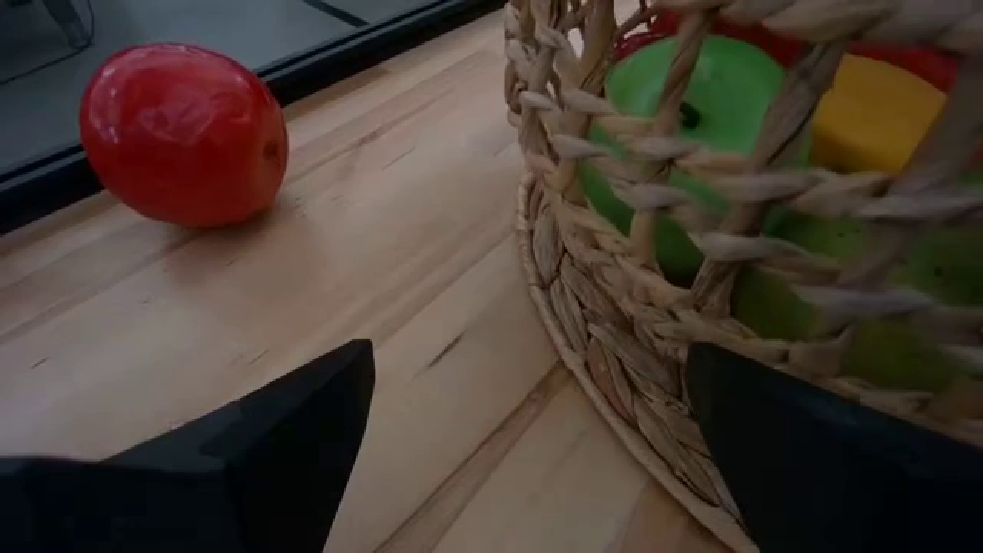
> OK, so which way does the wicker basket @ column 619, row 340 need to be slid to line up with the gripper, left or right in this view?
Left.
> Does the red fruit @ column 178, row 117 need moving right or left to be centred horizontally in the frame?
Right.
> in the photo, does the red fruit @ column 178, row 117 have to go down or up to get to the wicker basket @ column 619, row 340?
Down.
